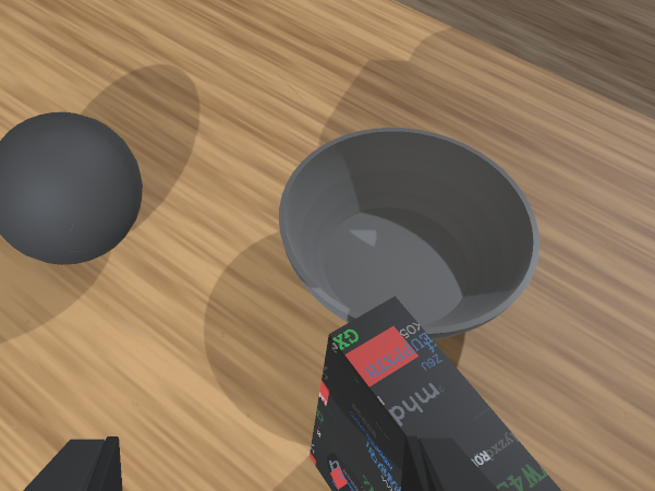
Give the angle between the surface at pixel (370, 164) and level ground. 60 deg.
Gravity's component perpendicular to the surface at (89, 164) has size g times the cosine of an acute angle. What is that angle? 36 deg.
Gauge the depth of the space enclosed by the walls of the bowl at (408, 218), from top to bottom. 28 mm.
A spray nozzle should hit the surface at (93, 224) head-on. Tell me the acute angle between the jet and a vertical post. 76 deg.
